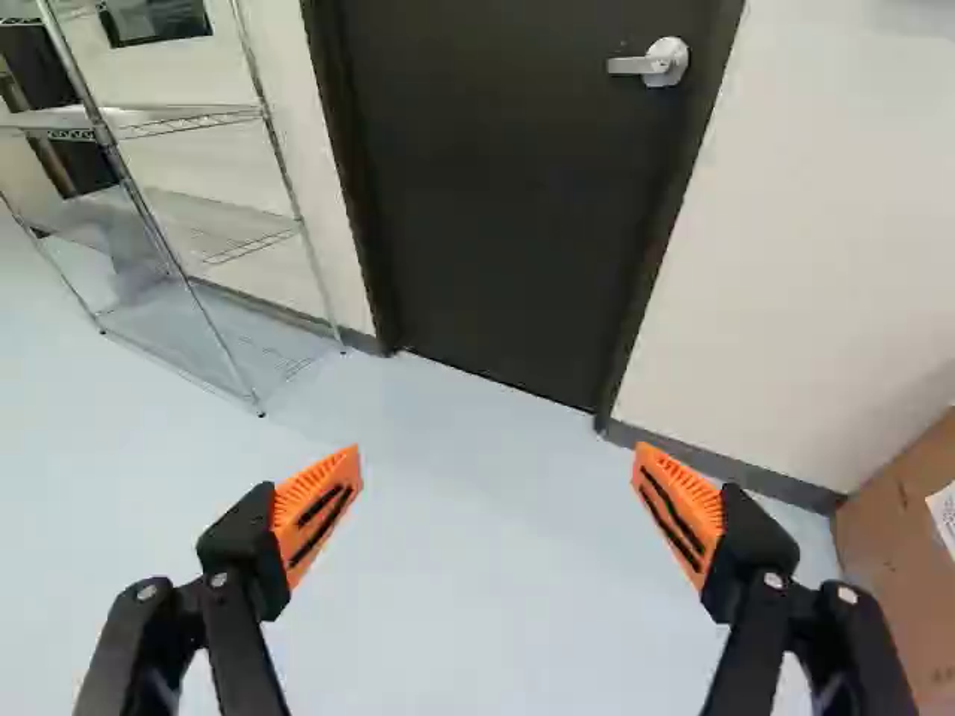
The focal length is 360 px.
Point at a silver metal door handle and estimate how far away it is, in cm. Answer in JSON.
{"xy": [652, 63], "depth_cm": 66.9}
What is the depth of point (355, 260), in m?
1.31
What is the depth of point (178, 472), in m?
1.07
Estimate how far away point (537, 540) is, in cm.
94.2
